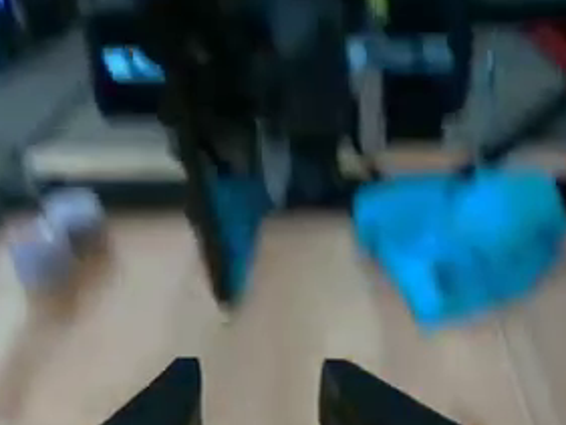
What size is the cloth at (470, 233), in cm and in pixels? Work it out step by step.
True size ~ 17.2 cm
Endpoints: (381, 263), (561, 204)
Size in the image = sqrt((561 - 381)**2 + (263 - 204)**2) = 189 px
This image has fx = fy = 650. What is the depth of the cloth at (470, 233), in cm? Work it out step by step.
Distance from the camera = focal length * true size / size in the image = 650 * 17.2 / 189 = 59.2 cm
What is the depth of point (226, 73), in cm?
27.2
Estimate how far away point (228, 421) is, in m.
0.49
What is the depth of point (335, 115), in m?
0.31
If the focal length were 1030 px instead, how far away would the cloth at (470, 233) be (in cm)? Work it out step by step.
Distance from the camera = focal length * true size / size in the image = 1030 * 17.2 / 189 = 93.7 cm
